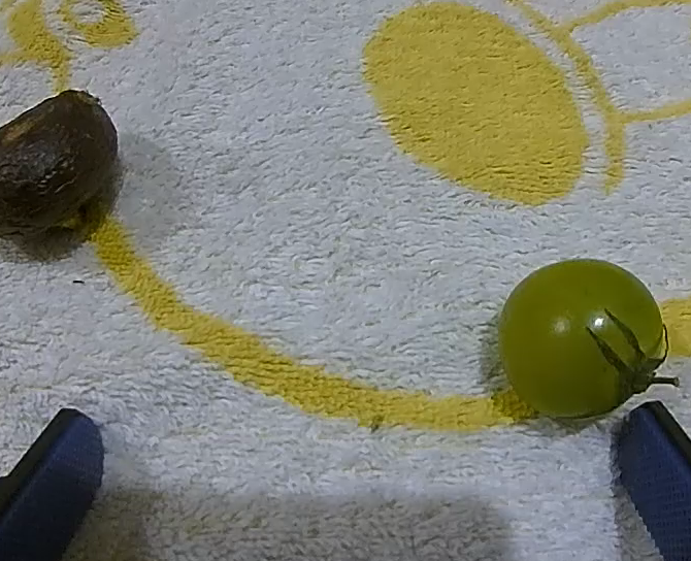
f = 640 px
Prompt: distance camera pixel (41, 263)
Round it.
Response: 13 cm.

Prompt: Pixel (127, 134) to pixel (33, 212), how far? Round it.
Response: 4 cm.

Prompt: Which of these is closer to the viewer: pixel (33, 212) or pixel (488, 32)?
Response: Pixel (33, 212).

Prompt: If I'm looking through this camera, how far away is pixel (546, 30)? Round it.
Response: 17 cm.

Prompt: Camera distance of pixel (669, 518)? Round it.
Response: 8 cm.

Prompt: pixel (74, 339) vs pixel (127, 134), which is further away
Response: Pixel (127, 134).

